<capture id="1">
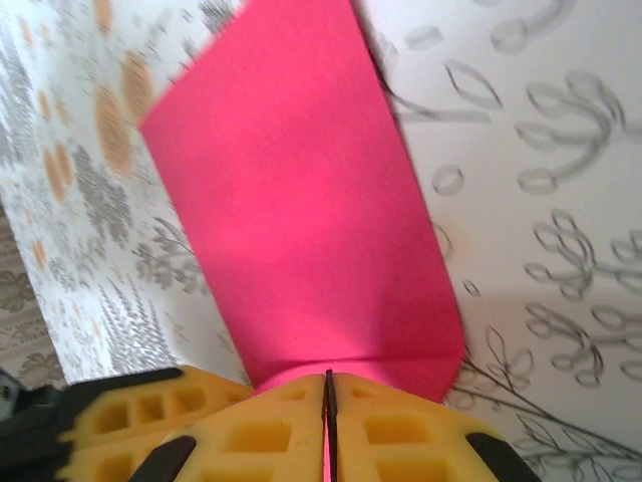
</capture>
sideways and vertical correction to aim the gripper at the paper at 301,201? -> left 0.7 centimetres, up 3.7 centimetres
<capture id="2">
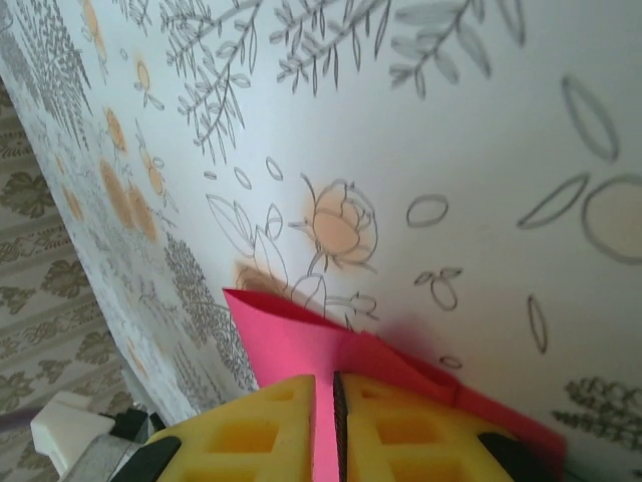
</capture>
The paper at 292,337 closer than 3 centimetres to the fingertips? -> yes
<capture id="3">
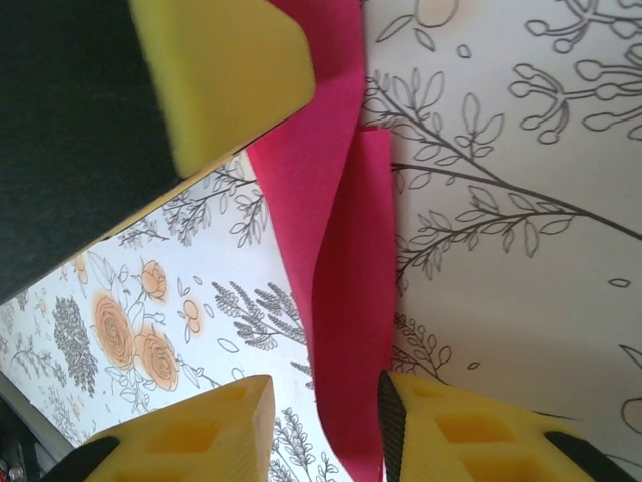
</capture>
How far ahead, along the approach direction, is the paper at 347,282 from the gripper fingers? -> 1.9 centimetres
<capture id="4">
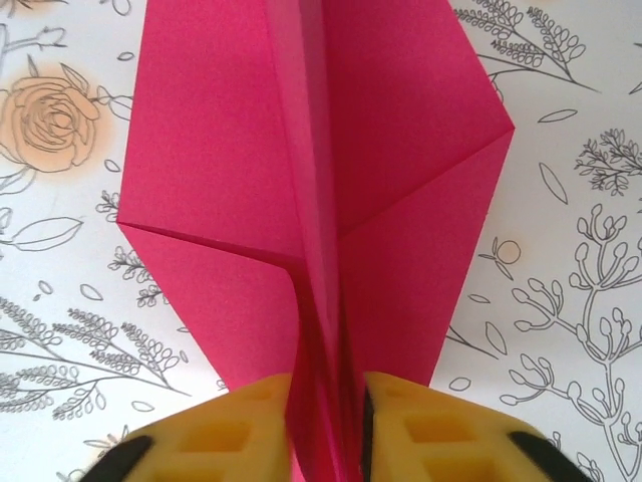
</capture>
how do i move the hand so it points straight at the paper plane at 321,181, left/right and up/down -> left 0.2 centimetres, up 4.3 centimetres
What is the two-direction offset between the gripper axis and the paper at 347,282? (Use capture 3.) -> right 0.5 centimetres, up 1.8 centimetres
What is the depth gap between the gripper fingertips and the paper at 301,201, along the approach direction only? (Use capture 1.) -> 3.1 centimetres
